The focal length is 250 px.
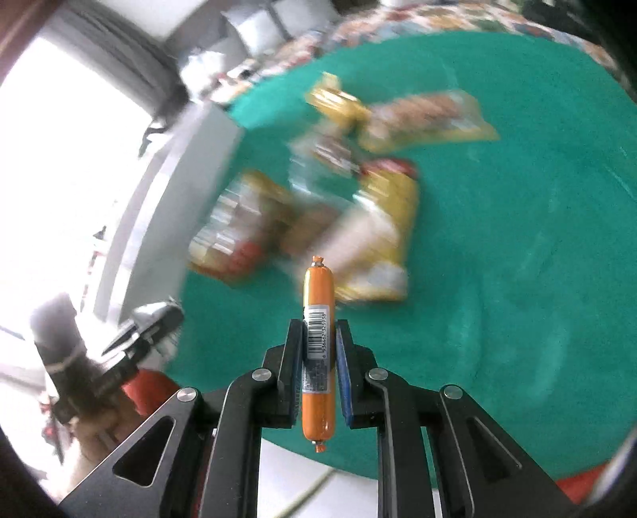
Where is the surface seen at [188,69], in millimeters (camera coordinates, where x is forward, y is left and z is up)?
(1067, 831, 1268)

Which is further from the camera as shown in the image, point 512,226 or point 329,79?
point 329,79

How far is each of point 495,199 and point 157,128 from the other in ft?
6.230

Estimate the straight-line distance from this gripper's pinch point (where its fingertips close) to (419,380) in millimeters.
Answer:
88

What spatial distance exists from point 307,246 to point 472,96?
0.277m

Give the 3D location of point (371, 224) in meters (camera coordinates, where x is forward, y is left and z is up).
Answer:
(0.182, -0.043, 0.029)

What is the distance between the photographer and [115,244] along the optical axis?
18.17 inches

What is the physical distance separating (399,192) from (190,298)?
11.35 inches

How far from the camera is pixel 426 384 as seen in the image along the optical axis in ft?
0.477

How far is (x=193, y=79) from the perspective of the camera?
43.72 inches

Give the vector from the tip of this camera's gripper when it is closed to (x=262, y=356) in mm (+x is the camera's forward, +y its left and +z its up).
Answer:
(88, 50, -51)

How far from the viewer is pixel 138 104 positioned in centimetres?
123.3

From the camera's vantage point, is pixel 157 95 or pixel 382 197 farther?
pixel 157 95

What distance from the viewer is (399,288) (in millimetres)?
166

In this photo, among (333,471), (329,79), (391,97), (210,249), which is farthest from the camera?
(329,79)

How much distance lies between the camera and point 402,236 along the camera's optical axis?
179mm

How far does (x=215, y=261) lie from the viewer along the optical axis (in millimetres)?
231

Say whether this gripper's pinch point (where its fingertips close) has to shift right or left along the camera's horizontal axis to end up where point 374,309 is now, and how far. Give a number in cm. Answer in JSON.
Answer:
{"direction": "right", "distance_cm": 4.5}

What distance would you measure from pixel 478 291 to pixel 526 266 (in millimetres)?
46

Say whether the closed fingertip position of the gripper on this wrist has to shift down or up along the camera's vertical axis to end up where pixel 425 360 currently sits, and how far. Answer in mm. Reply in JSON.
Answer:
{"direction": "down", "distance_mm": 32}

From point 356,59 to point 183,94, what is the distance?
1.733 m

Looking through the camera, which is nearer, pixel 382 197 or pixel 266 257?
pixel 382 197

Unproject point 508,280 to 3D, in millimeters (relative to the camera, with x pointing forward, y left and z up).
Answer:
(140, -142, -13)

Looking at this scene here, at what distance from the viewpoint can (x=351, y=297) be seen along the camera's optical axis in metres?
0.181

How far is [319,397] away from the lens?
0.097 meters

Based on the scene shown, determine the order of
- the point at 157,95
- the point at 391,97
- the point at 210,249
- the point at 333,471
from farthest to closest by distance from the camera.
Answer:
the point at 157,95 > the point at 391,97 > the point at 210,249 > the point at 333,471

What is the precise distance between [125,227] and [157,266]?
315 mm
